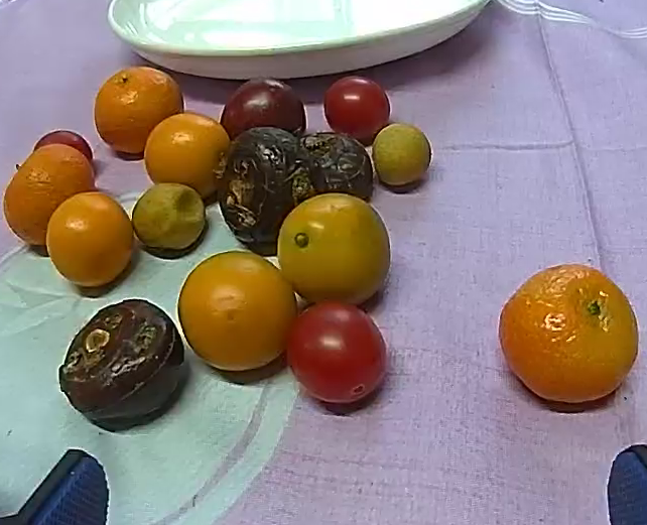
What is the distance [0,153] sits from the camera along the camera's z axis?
32.0 cm

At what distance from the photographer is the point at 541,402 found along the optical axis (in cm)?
18.0

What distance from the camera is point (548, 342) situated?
169 millimetres

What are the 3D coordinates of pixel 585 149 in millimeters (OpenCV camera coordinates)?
(122, -54, 269)

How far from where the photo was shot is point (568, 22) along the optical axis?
1.164 feet

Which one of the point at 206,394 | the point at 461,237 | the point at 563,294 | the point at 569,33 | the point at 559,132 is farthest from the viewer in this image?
the point at 569,33

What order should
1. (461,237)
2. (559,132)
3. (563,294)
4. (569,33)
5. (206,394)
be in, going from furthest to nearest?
(569,33) > (559,132) > (461,237) > (206,394) > (563,294)

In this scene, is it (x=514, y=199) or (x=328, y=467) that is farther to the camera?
(x=514, y=199)

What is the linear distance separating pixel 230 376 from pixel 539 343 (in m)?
0.099

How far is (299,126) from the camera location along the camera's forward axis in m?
0.271

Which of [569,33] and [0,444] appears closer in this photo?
[0,444]

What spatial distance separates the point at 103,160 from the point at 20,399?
0.462ft

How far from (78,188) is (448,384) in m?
0.167

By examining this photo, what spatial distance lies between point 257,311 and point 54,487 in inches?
3.84

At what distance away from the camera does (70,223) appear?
222mm

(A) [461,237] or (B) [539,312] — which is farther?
(A) [461,237]

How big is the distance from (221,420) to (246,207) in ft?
0.267

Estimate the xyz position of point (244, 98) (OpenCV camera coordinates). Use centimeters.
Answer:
(-3.5, -7.2, 26.6)

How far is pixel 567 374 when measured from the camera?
16.6 cm

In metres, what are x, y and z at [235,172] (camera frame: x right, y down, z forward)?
(-0.034, -0.034, 0.233)

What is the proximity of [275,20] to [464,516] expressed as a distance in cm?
33.8

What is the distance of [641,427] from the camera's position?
0.546 ft

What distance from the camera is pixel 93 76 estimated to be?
37.3cm
